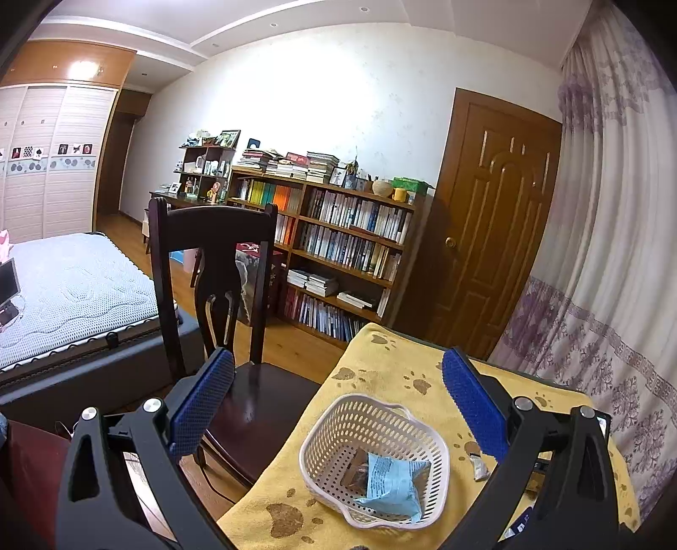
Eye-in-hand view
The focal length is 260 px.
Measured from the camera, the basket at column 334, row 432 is 0.29 m away.
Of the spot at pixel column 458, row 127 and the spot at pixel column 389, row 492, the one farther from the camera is the spot at pixel column 458, row 127.
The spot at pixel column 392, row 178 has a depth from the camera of 1.75 m.
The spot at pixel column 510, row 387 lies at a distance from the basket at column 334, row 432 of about 0.49 m.
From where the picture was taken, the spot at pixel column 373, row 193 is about 1.62 m away.
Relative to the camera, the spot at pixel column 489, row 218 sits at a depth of 1.52 m.
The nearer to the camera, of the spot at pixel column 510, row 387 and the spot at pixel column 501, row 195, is the spot at pixel column 510, row 387.
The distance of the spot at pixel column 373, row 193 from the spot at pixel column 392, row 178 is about 0.27 m.
